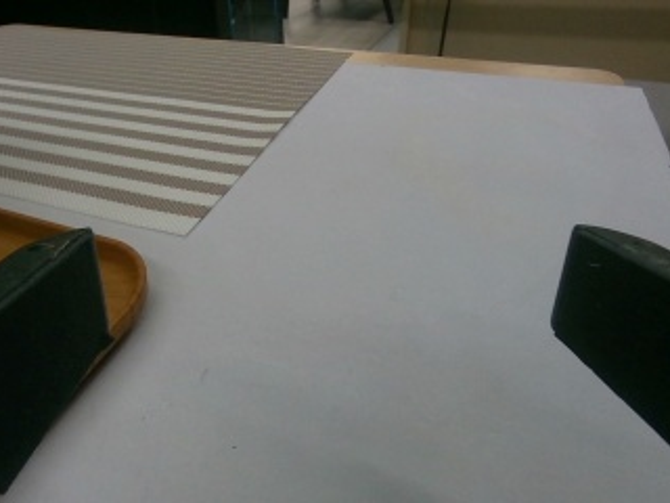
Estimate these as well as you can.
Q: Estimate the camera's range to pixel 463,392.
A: 15.5 centimetres
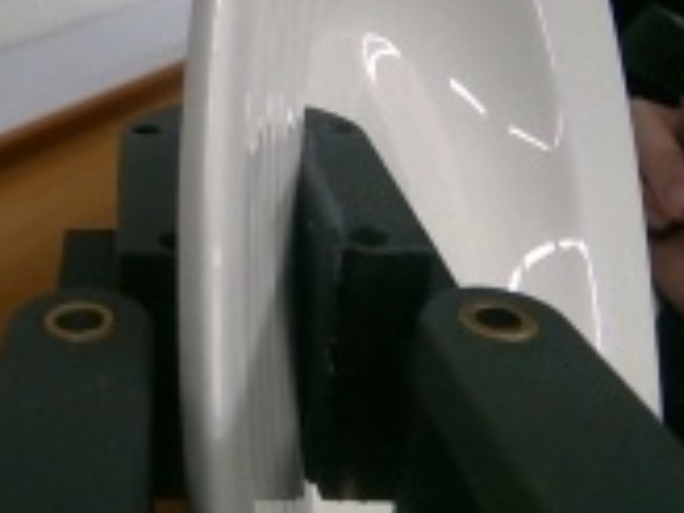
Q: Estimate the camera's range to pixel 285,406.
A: 8.9 centimetres
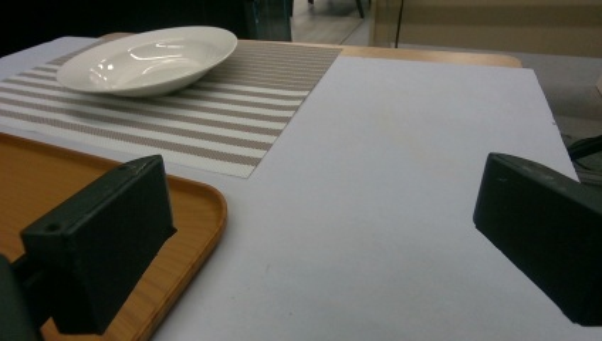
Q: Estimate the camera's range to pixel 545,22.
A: 120.0 centimetres
